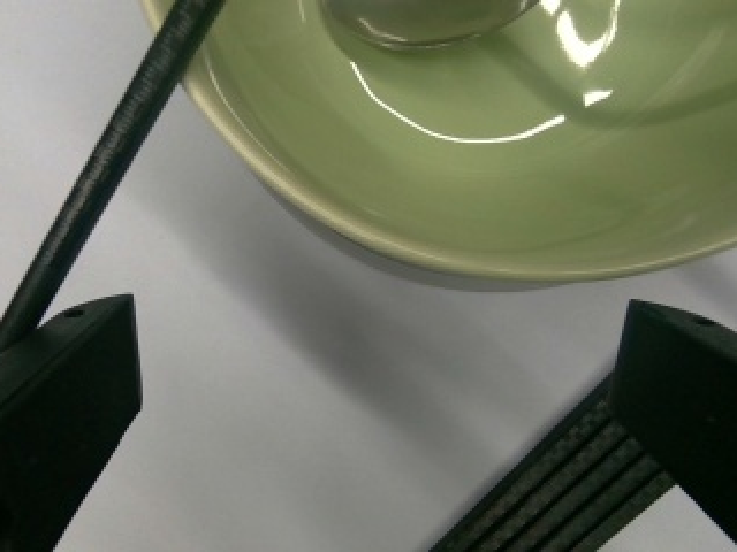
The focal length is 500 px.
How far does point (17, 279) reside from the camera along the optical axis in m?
0.141

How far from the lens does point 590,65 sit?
12.0 cm

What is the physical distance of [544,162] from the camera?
0.118m

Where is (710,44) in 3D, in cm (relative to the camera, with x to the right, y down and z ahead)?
(6.8, -4.6, 10.6)

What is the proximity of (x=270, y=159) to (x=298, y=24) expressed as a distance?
0.059m

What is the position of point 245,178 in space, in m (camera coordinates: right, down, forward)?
(-0.034, -0.027, 0.137)

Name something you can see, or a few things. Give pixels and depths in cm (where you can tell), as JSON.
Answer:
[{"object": "strip", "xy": [549, 493], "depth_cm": 14.2}, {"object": "thin black rod", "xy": [114, 162]}, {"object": "bowl", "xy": [528, 162], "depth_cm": 11.9}]

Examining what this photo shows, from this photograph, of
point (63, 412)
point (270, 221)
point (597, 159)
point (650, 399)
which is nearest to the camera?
point (63, 412)

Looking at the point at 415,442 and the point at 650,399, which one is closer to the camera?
the point at 650,399

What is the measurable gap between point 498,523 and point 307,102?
12.4cm

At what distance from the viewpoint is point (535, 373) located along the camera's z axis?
0.467 feet

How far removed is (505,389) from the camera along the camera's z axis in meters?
0.143

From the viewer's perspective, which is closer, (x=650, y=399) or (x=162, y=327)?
(x=650, y=399)

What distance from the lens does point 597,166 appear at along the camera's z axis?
0.360ft

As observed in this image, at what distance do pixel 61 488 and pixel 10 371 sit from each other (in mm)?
17

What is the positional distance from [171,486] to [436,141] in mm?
126

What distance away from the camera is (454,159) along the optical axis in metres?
0.120

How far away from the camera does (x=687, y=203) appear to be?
86 millimetres
